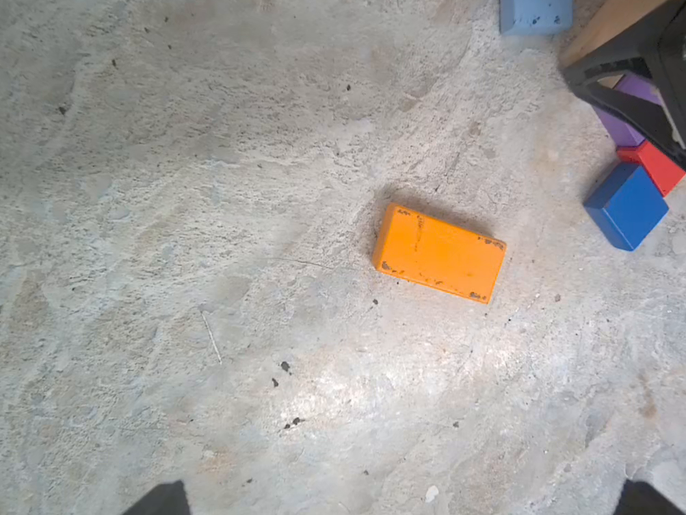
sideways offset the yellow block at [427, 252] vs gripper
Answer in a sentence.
The TCP must translate sideways to align with the yellow block at [427, 252], by 0.5 inches right.
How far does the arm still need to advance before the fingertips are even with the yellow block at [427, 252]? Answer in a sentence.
The gripper's remaining advance to be level with the yellow block at [427, 252] is 4.7 inches.
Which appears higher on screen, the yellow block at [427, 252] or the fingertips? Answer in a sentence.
The yellow block at [427, 252] is higher in the picture.
